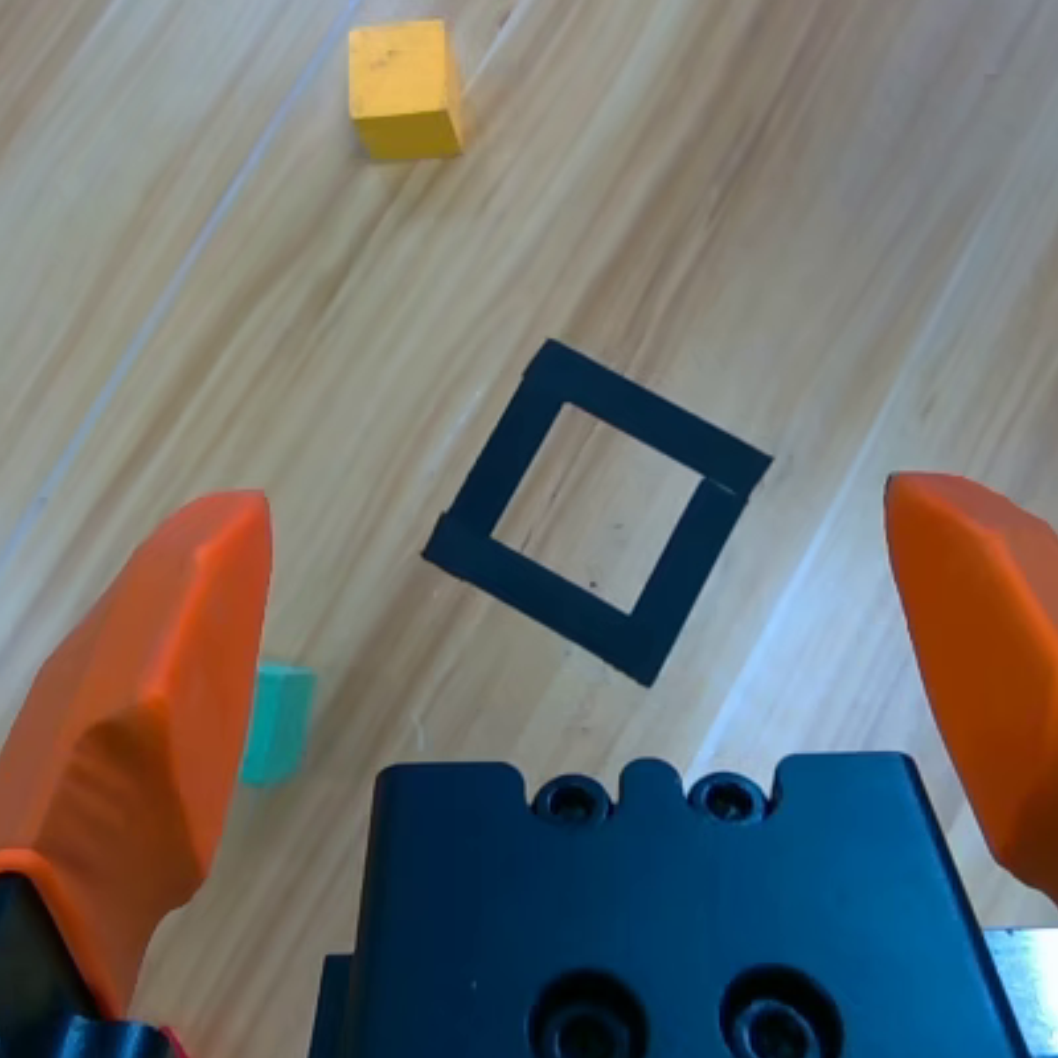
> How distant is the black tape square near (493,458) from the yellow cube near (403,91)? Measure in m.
Somewhere around 0.149m.
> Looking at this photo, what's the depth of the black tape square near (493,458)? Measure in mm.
That's 420mm.
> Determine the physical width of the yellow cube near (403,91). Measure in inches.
About 1.7in.
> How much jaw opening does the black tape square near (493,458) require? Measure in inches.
It measures about 4.1in.
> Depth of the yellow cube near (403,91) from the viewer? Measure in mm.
Roughly 408mm.
